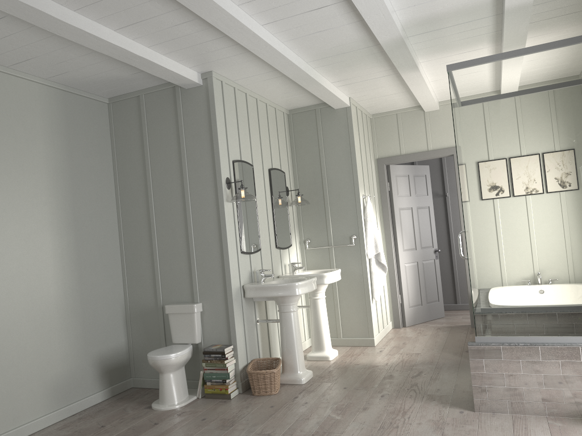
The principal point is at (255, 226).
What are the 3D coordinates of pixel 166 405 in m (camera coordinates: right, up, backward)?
(-0.73, -1.46, -4.07)

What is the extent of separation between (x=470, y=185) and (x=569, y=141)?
2.07 feet

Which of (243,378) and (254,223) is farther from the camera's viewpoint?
(254,223)

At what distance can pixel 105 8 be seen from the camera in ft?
10.1

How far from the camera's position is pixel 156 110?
15.2ft

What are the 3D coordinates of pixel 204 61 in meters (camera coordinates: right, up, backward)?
(-0.41, 1.35, -4.10)

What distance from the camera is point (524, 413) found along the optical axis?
10.6 feet

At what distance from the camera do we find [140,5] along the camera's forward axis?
308 cm

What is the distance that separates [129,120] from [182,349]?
7.21 feet

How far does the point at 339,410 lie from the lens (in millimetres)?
3635

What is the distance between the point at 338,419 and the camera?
3.46m

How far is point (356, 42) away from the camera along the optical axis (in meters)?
4.01

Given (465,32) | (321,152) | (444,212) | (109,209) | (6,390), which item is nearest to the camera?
(6,390)

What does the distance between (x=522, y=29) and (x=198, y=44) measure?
2.45 metres

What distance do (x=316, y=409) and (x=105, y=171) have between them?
2.83m

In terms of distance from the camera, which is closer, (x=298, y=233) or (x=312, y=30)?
(x=312, y=30)

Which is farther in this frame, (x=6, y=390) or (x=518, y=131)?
(x=6, y=390)

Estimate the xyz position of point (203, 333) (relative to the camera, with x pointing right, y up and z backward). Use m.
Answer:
(-0.46, -0.95, -4.43)

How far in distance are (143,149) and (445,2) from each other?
109 inches

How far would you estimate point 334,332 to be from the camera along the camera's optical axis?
5743 mm

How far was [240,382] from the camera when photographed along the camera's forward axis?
168 inches

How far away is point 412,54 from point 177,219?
2475 millimetres

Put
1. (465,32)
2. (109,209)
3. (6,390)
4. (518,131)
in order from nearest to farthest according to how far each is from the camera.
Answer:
(518,131) < (6,390) < (465,32) < (109,209)
